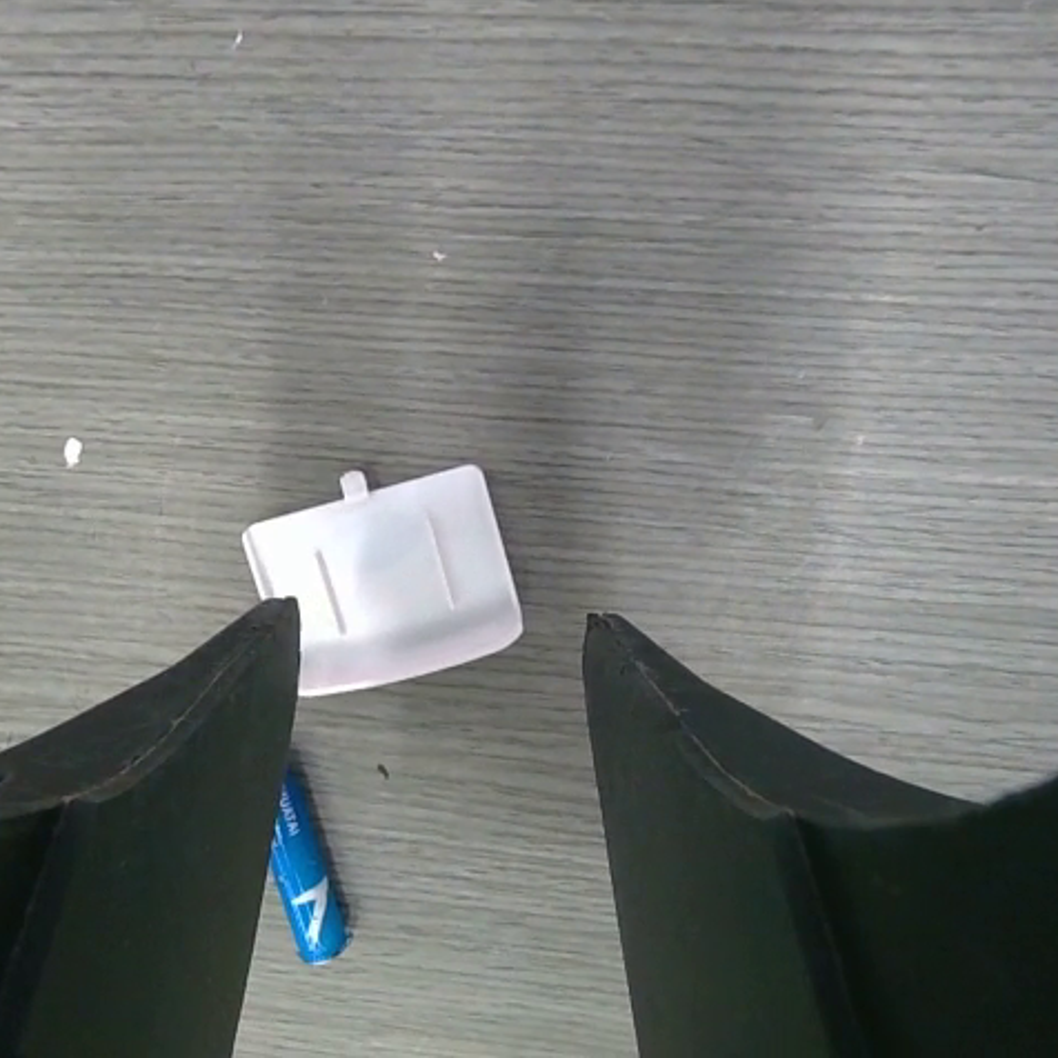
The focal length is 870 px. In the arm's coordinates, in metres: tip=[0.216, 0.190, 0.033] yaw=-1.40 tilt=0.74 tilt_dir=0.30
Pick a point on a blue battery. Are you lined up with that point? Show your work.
Blue battery: pixel (307, 870)
Going straight down, the gripper lands at: (452, 601)
Gap right in the picture ≈ -0.028 m
Gap up in the picture ≈ -0.054 m
Picture right, in the arm's axes = (cos(yaw), sin(yaw)) = (cos(-1.40), sin(-1.40)) = (0.170, -0.985)
Picture up, in the arm's axes = (-sin(yaw), cos(yaw)) = (0.985, 0.170)
Move = gap right × picture right + gap up × picture up = -0.028 × (0.170, -0.985) + (-0.054) × (0.985, 0.170) = (-0.058, 0.018) m
New position = tip + move = (0.216, 0.190) + (-0.058, 0.018) = (0.158, 0.208) m
Distance to move = √((-0.058)² + 0.018²) = 0.061 m
Lined up (within 0.02 m)? 0.061 ≥ 0.02, so no
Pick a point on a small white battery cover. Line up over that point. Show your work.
Small white battery cover: pixel (387, 574)
Going straight down, the gripper lands at: (452, 601)
Gap right in the picture ≈ -0.012 m
Gap up in the picture ≈ 0.005 m
Picture right, in the arm's axes = (cos(yaw), sin(yaw)) = (cos(-1.40), sin(-1.40)) = (0.170, -0.985)
Picture up, in the arm's axes = (-sin(yaw), cos(yaw)) = (0.985, 0.170)
Move = gap right × picture right + gap up × picture up = -0.012 × (0.170, -0.985) + 0.005 × (0.985, 0.170) = (0.003, 0.013) m
New position = tip + move = (0.216, 0.190) + (0.003, 0.013) = (0.219, 0.203) m
Distance to move = √(0.003² + 0.013²) = 0.013 m
Lined up already (within 0.02 m)? 0.013 < 0.02, so yes
